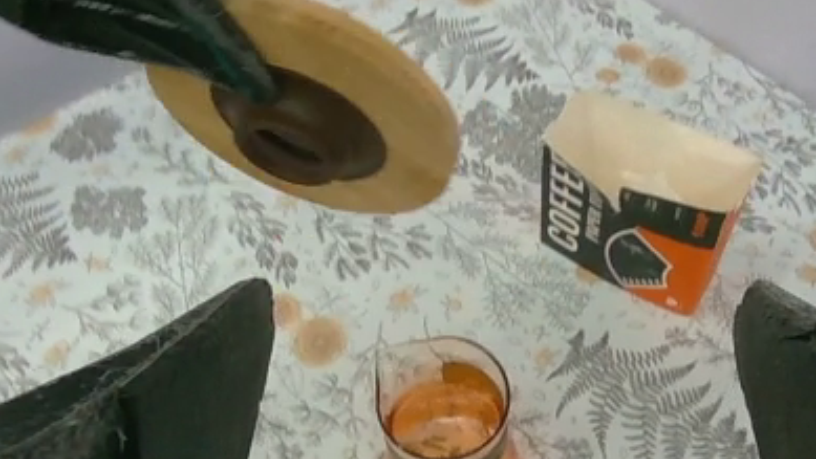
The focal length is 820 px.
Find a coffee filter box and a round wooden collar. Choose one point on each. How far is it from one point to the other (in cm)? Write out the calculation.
Coffee filter box: at (645, 191), depth ≈ 52.4 cm
Round wooden collar: at (359, 137), depth ≈ 28.9 cm
Offset across the image ≈ 13.9 cm
Depth offset = 52.4 - 28.9 = 23.5 cm
Distance = √(offset across the image² + depth offset²) = √(13.9² + 23.5²) = 27.3 cm
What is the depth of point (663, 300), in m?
0.611
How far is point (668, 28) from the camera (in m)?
0.816
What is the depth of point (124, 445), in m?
0.093
